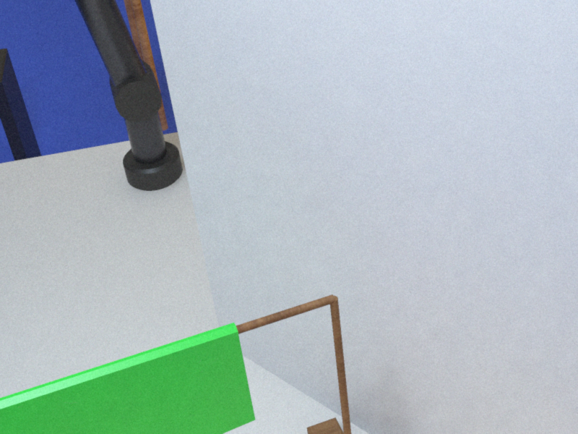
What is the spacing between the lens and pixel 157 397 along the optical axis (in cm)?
70.3

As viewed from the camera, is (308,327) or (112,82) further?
(112,82)

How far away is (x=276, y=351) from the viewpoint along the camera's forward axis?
958mm

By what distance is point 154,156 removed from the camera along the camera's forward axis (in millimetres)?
1251

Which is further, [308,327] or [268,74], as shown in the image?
[308,327]

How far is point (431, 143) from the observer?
646 mm

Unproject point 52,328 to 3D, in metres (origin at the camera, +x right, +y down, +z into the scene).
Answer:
(-0.268, 0.126, 1.078)

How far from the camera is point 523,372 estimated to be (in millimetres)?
707

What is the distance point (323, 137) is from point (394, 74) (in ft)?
0.343

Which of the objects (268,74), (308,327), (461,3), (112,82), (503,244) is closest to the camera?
(461,3)

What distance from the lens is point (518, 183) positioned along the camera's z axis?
610mm

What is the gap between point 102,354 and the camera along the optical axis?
103.7 cm

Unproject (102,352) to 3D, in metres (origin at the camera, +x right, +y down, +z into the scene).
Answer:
(-0.203, 0.148, 1.040)

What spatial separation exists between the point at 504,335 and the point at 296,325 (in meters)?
0.253

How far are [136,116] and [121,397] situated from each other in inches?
22.57

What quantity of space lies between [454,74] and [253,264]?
0.354 m

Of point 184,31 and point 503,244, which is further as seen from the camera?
point 184,31

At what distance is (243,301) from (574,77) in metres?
0.488

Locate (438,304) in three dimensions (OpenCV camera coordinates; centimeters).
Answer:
(11.5, 6.8, 73.5)

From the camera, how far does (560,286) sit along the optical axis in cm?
63.3

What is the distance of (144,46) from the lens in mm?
2726

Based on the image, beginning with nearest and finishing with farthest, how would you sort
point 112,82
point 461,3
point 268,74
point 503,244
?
point 461,3 → point 503,244 → point 268,74 → point 112,82

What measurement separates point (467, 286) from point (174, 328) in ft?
1.470
